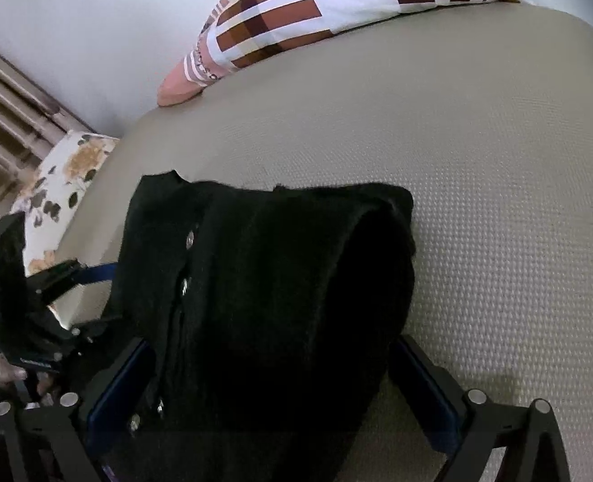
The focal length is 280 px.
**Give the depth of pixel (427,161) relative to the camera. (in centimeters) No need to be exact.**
15

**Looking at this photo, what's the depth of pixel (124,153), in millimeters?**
581

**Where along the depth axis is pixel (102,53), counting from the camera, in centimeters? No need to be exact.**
57

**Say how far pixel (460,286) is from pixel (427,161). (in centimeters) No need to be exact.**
8

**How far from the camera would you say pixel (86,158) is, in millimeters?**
696

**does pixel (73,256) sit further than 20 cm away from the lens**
yep

